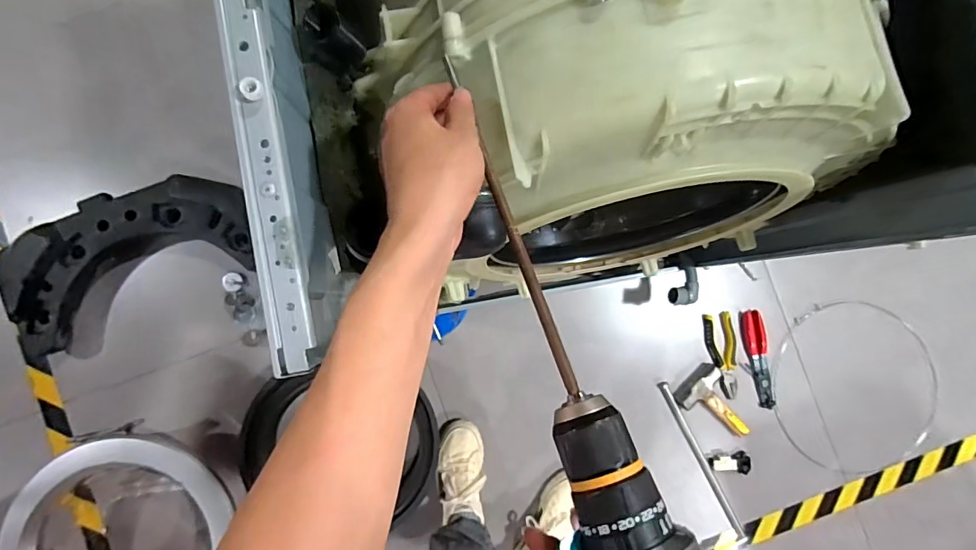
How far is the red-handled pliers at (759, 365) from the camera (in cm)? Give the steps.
Edge pixels: (750, 309), (766, 409)
Real size parallel to the image plane ≈ 22.7 cm
Size in the image = √((766 - 750)² + (409 - 309)²) = 101 px
Focal length ≈ 480 px
Depth = focal length · real size / size in the image = 480 · 22.7 / 101 = 107.9 cm
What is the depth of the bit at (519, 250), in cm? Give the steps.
Edge pixels: (444, 56), (576, 398)
Real size parallel to the image plane ≈ 24.5 cm
Size in the image = √((576 - 444)² + (398 - 56)²) = 367 px
Depth = focal length · real size / size in the image = 480 · 24.5 / 367 = 32.0 cm
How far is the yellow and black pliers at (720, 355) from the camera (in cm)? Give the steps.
Edge pixels: (720, 312), (733, 398)
Real size parallel to the image plane ≈ 19.6 cm
Size in the image = √((733 - 720)² + (398 - 312)²) = 87 px
Depth = focal length · real size / size in the image = 480 · 19.6 / 87 = 108.1 cm
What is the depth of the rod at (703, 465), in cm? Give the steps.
Edge pixels: (666, 381), (737, 549)
Real size parallel to the image plane ≈ 40.3 cm
Size in the image = √((737 - 666)² + (549 - 381)²) = 182 px
Depth = focal length · real size / size in the image = 480 · 40.3 / 182 = 106.3 cm
